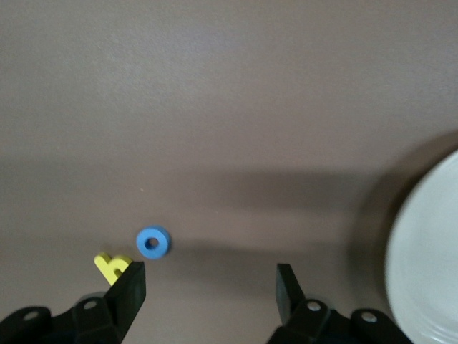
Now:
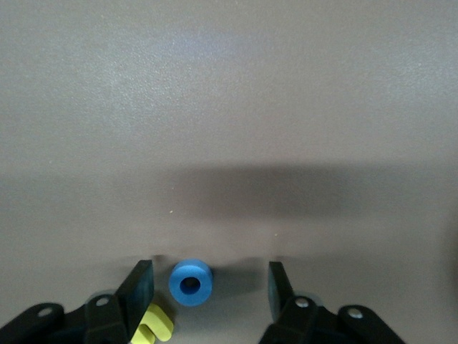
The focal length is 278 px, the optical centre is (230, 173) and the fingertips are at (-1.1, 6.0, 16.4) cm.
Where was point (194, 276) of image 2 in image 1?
[155, 237]
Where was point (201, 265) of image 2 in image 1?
[162, 230]
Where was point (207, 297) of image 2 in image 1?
[163, 253]
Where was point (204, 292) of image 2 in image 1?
[160, 249]
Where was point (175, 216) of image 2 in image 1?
[146, 193]
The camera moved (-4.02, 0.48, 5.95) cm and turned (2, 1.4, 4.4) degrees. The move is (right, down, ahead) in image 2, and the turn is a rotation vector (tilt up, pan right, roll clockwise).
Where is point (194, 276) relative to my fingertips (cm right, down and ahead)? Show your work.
Same point in image 1: (155, 237)
Lens distortion: small
With the camera's turn undone = (155, 237) rotated by (-2, -1.4, -4.4) degrees = (153, 254)
Parallax in x = 153 - 194 = -41 px
Pixels from centre = 153 - 230 = -77 px
Depth = (focal length * move right - pixels from centre * move ahead) / parallax = (278 * (-4.02) - (-77) * 5.95) / (-41) = (-1117.56 - (-458.15)) / (-41) = -659.41 / (-41) = 16.1 cm
Right of the camera = (x - centre x) * depth / focal length = (194 - 230) * 16.1 / 278 = -2.1 cm
Down from the camera = (y - centre y) * depth / focal length = (276 - 173) * 16.1 / 278 = 6.0 cm
Offset = (right, down, depth) - fingertips = (-2.1, 6.0, 16.1) - (-1.1, 6.0, 16.4) = (-1.0, 0.0, -0.3) cm
Between the fingers? yes
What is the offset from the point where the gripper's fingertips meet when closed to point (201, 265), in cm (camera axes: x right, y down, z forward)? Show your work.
Same point in image 1: (162, 230)
Lens distortion: small
With the camera's turn undone = (162, 230) rotated by (-2, -1.4, -4.4) degrees = (159, 246)
Parallax in x = 159 - 201 = -42 px
Pixels from centre = 159 - 230 = -71 px
Depth = (focal length * move right - pixels from centre * move ahead) / parallax = (278 * (-4.02) - (-71) * 5.95) / (-42) = (-1117.56 - (-422.45)) / (-42) = -695.11 / (-42) = 16.6 cm
Right of the camera = (x - centre x) * depth / focal length = (201 - 230) * 16.6 / 278 = -1.7 cm
Down from the camera = (y - centre y) * depth / focal length = (265 - 173) * 16.6 / 278 = 5.5 cm
Offset = (right, down, depth) - fingertips = (-1.7, 5.5, 16.6) - (-1.1, 6.0, 16.4) = (-0.6, -0.5, 0.2) cm
Between the fingers? yes
